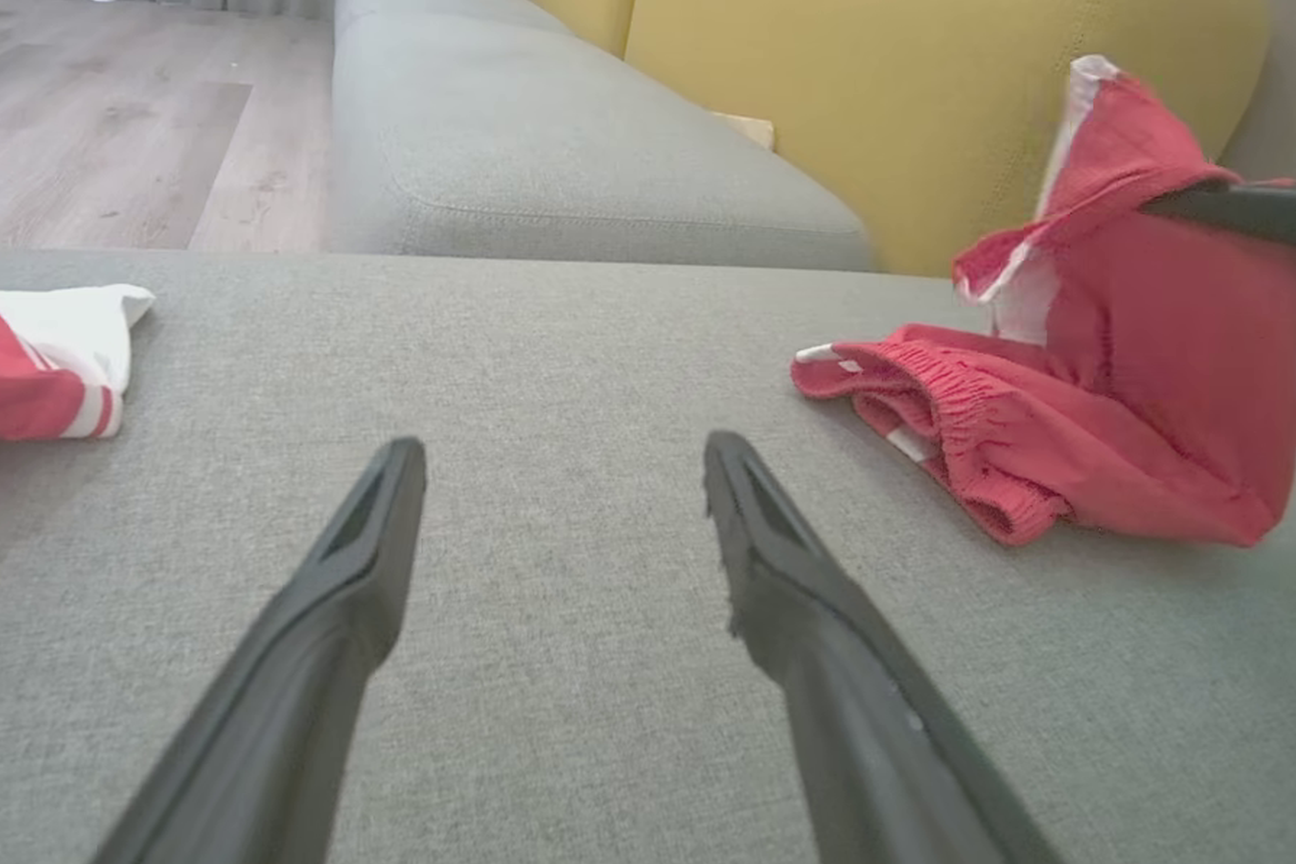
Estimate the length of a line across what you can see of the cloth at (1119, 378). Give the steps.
True size: about 16.2 cm
Edge pixels: (977, 243), (1273, 524)
Size in pixels = sqrt((1273 - 977)^2 + (524 - 243)^2) = 408 px
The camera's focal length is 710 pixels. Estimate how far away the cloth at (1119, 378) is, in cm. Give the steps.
Depth = focal length * true size / size in pixels = 710 * 16.2 / 408 = 28.2 cm
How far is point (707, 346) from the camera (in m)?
0.37
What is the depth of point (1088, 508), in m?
0.27
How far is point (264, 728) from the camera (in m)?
0.06
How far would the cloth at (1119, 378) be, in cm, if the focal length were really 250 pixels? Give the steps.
Depth = focal length * true size / size in pixels = 250 * 16.2 / 408 = 9.9 cm
